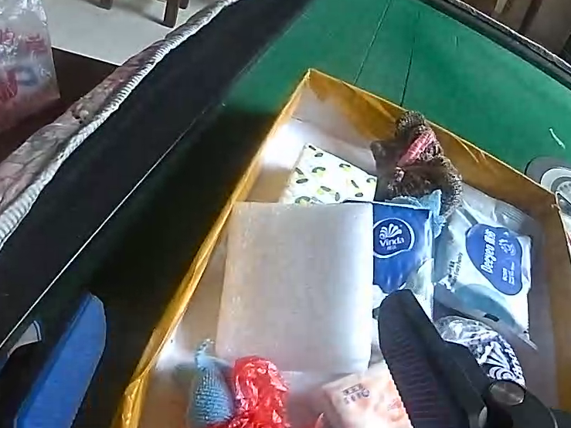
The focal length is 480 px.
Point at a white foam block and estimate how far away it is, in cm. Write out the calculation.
Location: (297, 275)
Edge pixels: (220, 296), (372, 297)
Span in the image = √((372 - 220)² + (297 - 296)²) = 152 px
Physical span ≈ 6.5 cm
Distance from the camera = focal length × physical span / span in the image = 480 × 6.5 / 152 = 20.5 cm
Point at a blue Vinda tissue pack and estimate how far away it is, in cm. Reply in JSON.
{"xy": [398, 244], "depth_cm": 21.5}
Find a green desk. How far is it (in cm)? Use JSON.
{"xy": [481, 68], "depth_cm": 54.2}
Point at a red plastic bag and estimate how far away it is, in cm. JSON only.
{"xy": [250, 409], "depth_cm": 15.3}
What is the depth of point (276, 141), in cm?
29.6
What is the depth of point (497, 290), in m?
0.243
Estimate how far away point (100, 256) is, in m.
0.219
